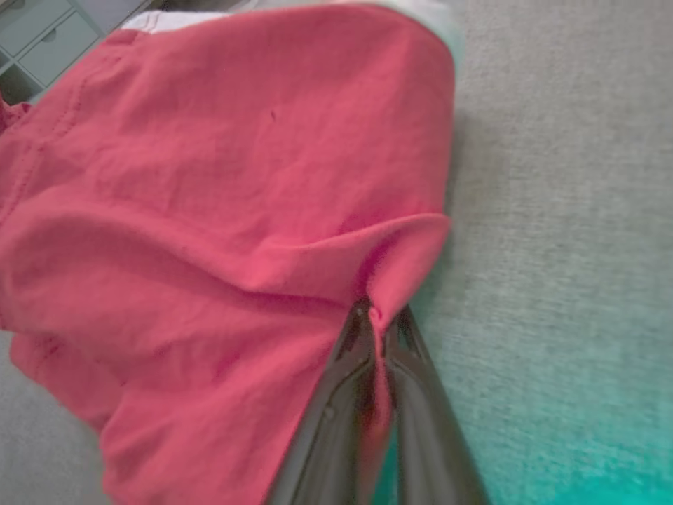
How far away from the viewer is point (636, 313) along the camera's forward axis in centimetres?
7.2

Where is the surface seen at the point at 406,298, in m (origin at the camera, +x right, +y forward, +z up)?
(0.018, 0.089, -0.012)

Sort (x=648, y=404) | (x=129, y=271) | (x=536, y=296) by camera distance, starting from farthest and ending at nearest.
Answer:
(x=129, y=271) > (x=536, y=296) > (x=648, y=404)

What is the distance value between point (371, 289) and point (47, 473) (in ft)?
0.561

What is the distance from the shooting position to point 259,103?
0.370ft

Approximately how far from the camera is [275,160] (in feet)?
0.360

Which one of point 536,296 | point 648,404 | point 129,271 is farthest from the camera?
point 129,271

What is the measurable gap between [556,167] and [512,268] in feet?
0.120

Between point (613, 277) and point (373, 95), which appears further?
point (373, 95)

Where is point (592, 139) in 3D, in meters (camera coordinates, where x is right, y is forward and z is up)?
(0.078, 0.099, 0.035)

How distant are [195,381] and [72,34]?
239.1cm

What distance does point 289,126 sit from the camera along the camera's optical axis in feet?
0.359

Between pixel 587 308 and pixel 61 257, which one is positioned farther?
pixel 61 257

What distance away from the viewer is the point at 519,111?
0.118 metres

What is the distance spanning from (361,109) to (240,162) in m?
0.040

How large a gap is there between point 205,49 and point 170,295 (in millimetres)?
75

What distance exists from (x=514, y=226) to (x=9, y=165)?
17.4cm

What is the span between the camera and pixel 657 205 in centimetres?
8.1

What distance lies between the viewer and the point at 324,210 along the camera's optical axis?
10.1cm

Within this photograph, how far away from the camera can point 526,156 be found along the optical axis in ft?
0.352

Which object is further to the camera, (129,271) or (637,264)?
(129,271)

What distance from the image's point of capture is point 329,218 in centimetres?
10.0

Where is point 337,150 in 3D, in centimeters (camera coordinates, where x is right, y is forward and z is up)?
(0.1, 10.2, 2.9)
